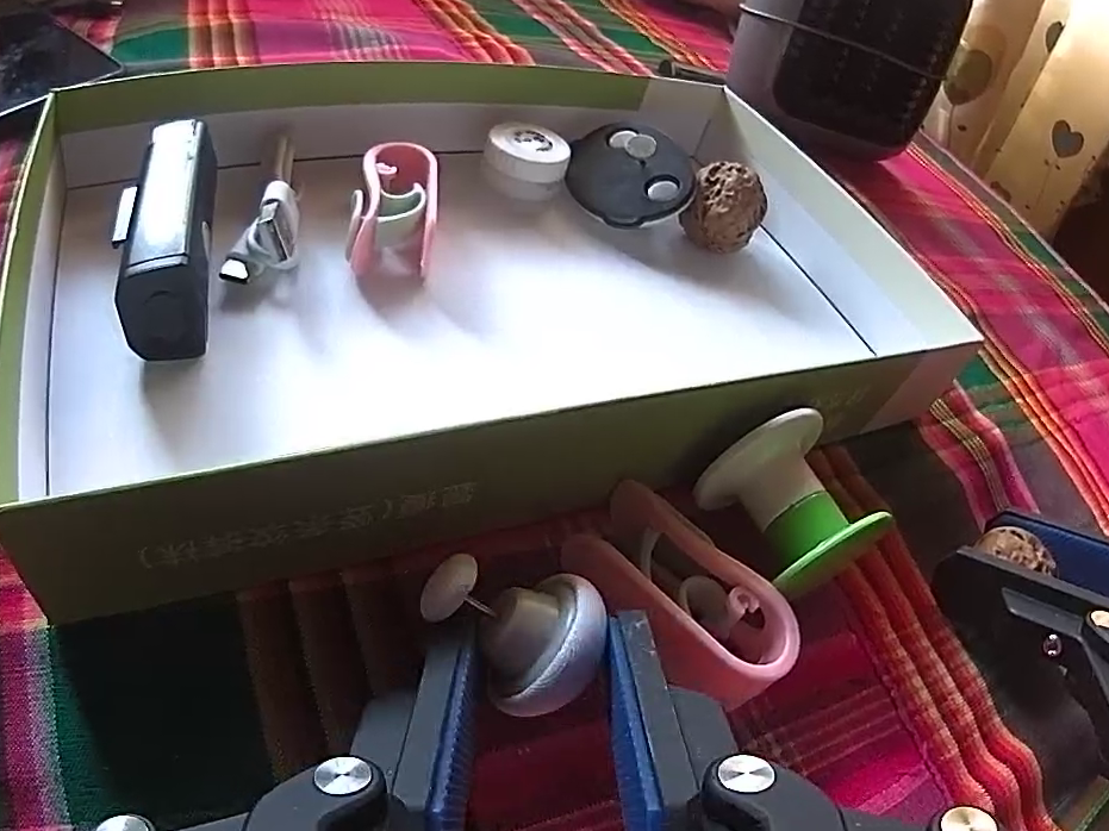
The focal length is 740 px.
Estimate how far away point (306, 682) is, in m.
0.119
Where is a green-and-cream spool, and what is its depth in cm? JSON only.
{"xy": [787, 498], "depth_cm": 14.5}
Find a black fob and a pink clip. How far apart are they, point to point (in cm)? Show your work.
Black fob: pixel (623, 192), depth ≈ 22.3 cm
Pink clip: pixel (397, 207), depth ≈ 18.9 cm
Gap across the image ≈ 6.7 cm
Depth gap = 22.3 - 18.9 = 3.4 cm
Total distance = sqrt(gap across the image^2 + depth gap^2) = sqrt(6.7^2 + 3.4^2) = 7.5 cm
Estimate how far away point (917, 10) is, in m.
0.276
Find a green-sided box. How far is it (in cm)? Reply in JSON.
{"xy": [349, 524], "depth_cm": 12.2}
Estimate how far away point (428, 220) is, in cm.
18.1
